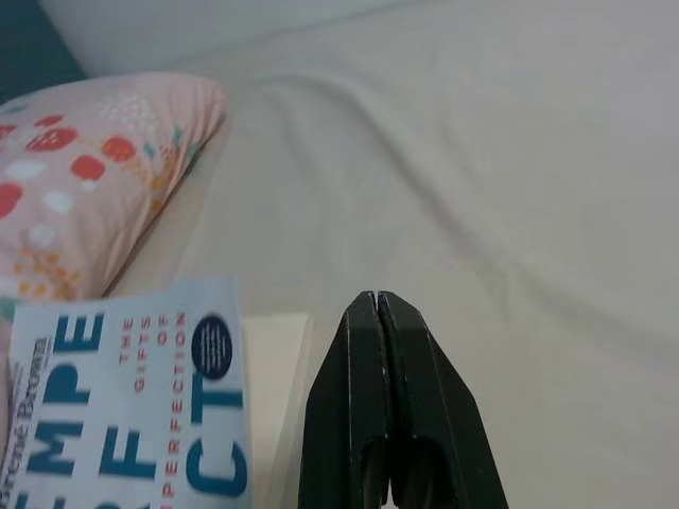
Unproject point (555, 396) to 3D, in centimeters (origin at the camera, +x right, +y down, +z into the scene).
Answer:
(11.0, 7.3, 21.3)

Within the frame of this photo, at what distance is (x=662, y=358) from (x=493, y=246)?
11.1cm

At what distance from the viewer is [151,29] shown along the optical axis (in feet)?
2.69

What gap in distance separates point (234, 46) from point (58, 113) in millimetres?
481

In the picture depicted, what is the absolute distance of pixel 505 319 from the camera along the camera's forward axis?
24.8 centimetres

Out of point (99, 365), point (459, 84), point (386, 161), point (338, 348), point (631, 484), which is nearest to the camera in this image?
point (338, 348)

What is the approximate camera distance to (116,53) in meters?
0.85

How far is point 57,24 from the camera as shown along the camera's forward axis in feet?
2.67

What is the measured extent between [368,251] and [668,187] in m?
0.21

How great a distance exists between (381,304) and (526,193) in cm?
26.6

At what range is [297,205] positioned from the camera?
0.39m

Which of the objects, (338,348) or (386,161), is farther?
(386,161)

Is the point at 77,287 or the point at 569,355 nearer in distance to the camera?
the point at 569,355

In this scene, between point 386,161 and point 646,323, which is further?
point 386,161

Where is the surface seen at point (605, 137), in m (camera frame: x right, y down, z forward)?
(0.222, -0.094, 0.350)

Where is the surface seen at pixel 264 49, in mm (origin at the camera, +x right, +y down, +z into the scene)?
(-134, -374, 788)

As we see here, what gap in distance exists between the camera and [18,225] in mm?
326

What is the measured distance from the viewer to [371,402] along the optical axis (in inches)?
2.72

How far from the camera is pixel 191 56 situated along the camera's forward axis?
84.9cm

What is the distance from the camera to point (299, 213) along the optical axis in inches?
15.03

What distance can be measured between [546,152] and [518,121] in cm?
5.8

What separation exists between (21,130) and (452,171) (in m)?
0.41

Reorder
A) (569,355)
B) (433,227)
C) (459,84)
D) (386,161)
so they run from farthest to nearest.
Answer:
(459,84), (386,161), (433,227), (569,355)
